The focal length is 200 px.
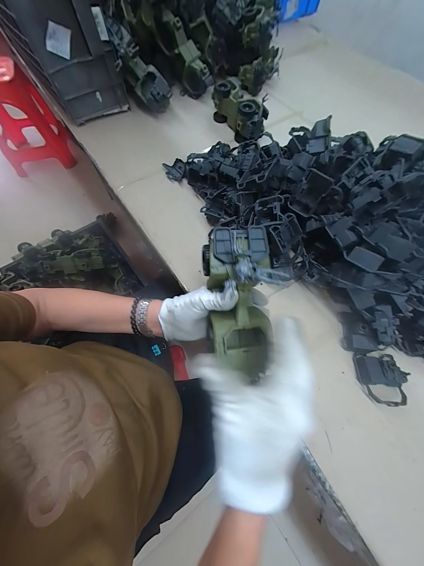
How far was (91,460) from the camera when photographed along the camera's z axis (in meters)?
0.197

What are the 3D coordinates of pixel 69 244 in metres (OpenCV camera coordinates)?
(-0.518, -0.140, 0.734)

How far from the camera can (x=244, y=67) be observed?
24.90 inches

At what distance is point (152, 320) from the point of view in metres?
0.297

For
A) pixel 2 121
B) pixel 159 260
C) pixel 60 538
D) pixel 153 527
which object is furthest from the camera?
pixel 2 121

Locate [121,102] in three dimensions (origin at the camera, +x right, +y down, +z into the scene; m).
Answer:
(-0.255, -0.511, 0.570)

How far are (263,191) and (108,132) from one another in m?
0.524

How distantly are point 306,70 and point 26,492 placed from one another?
1278mm

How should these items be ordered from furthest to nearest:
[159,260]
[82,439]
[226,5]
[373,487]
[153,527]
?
[159,260], [226,5], [153,527], [373,487], [82,439]

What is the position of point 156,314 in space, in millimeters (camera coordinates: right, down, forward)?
(-80, 45, 292)

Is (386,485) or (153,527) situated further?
(153,527)

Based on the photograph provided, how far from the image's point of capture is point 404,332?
14.17 inches

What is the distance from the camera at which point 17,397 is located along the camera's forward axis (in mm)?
187

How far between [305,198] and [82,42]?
1.965 ft

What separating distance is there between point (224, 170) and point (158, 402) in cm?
46.8

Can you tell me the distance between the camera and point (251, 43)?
604 mm

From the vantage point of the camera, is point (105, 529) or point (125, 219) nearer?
point (105, 529)

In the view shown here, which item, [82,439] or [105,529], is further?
[82,439]

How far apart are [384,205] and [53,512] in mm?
518

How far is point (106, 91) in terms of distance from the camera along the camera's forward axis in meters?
0.528

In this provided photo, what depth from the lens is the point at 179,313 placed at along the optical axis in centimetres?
27.6

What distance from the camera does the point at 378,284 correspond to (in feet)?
0.945

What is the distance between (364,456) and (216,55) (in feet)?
3.390
